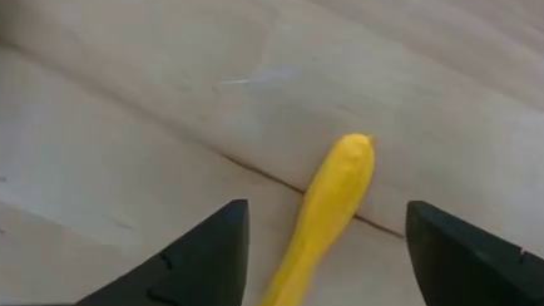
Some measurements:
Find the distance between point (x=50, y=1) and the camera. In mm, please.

Depth: 129 mm.

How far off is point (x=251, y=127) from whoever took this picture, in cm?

Roughly 13.4 cm.

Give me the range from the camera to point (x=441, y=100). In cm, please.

Roughly 13.0 cm from the viewpoint.

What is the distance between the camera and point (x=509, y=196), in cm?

Close to 13.5 cm.

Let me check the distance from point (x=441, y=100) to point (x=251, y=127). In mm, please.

~63 mm

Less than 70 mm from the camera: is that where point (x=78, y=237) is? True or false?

False.

